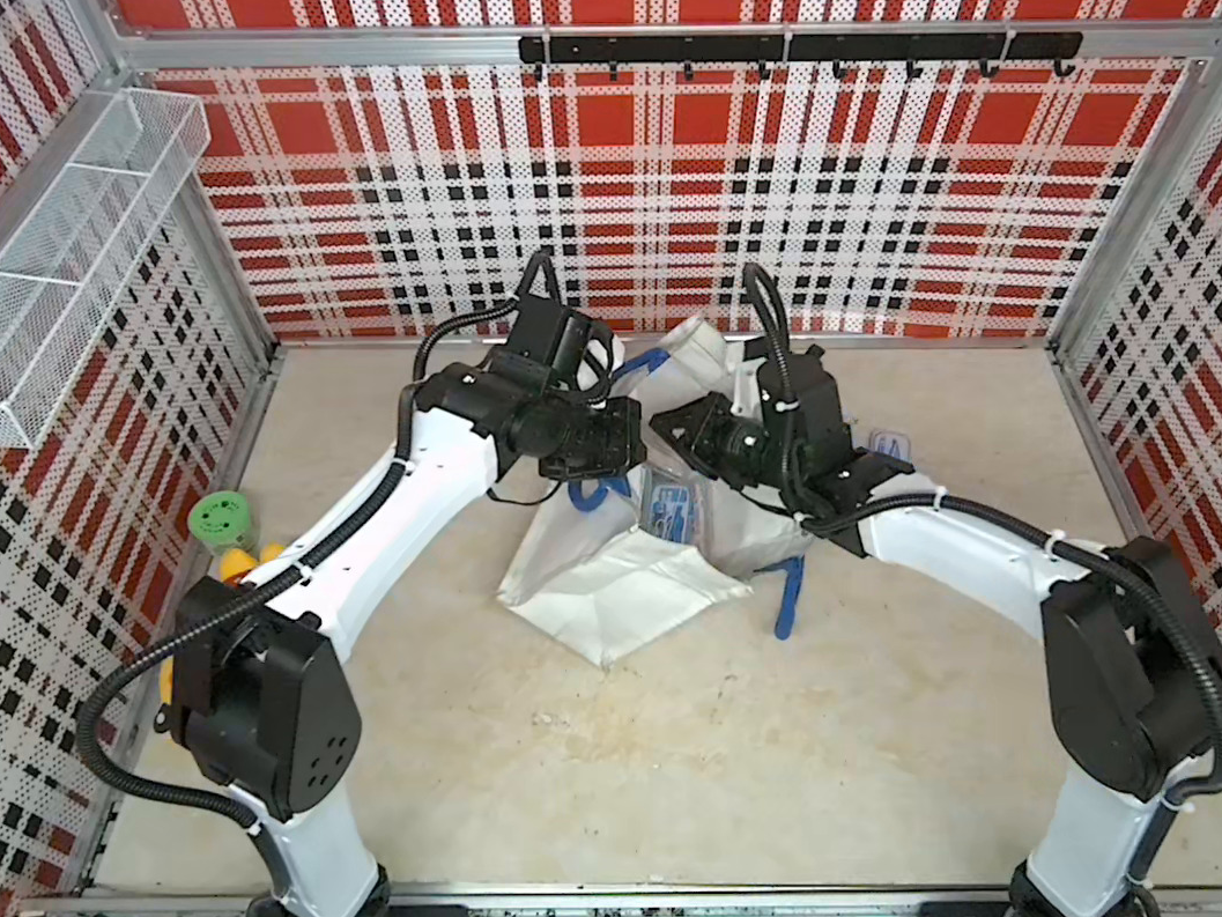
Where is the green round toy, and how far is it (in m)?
(221, 518), 0.995 m
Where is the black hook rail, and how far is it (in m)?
(687, 50), 0.895 m
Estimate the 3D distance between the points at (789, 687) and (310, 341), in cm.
84.7
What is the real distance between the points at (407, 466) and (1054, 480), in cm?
85.9
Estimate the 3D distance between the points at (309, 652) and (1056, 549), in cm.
44.5
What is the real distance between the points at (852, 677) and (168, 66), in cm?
101.0
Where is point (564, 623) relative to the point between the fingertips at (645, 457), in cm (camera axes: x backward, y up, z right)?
-5.6, -17.9, -8.5
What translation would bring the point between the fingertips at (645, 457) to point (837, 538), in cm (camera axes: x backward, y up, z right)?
15.5, -6.0, 15.3
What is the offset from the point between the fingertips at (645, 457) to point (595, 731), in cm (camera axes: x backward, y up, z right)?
-4.0, -28.7, -5.1
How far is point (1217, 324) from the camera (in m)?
0.95
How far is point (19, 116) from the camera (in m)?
0.79
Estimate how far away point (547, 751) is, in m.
0.87
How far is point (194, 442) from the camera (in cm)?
111.0
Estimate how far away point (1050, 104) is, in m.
0.99
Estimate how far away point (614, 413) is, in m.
0.75
